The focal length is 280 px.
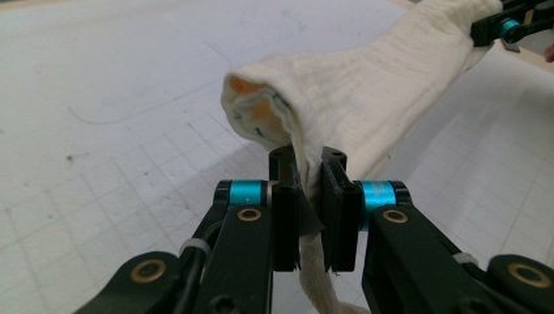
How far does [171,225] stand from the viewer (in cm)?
16.7

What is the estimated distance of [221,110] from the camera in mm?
237

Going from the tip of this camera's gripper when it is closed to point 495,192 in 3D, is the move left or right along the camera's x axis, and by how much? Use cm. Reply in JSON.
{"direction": "right", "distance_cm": 15.7}

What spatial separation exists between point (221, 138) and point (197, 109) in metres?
0.039

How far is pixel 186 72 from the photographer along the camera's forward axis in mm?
267

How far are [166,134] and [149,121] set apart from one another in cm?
2.0

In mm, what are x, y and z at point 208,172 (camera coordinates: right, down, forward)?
(-47, 10, 196)

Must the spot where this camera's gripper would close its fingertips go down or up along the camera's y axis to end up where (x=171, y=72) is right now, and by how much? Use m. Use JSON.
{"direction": "up", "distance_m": 0.086}

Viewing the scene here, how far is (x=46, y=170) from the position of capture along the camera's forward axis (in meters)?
0.181

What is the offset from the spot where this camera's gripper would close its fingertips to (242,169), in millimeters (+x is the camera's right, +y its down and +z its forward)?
(-34, 1, 87)

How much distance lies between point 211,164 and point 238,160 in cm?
2.0

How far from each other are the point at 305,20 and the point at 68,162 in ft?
1.038

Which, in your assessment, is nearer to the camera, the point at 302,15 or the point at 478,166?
the point at 478,166

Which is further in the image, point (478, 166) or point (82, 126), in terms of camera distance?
point (478, 166)

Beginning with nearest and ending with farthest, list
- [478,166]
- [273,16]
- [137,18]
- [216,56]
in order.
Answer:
[478,166]
[216,56]
[137,18]
[273,16]

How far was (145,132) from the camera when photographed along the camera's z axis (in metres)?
0.212

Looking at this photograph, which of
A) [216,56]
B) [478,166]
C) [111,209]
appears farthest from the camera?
[216,56]

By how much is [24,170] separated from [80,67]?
11.7 cm

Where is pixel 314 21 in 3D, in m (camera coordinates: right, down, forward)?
(0.049, -0.179, 0.374)

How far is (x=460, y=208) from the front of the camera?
20.1 cm

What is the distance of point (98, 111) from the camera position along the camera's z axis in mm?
220

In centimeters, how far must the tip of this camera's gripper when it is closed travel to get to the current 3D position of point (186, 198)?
9.7

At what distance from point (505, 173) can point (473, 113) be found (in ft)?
0.253

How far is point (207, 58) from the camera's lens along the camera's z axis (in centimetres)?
28.7

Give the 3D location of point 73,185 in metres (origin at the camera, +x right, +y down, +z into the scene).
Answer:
(-0.128, 0.018, 0.177)

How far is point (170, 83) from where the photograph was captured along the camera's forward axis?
254mm
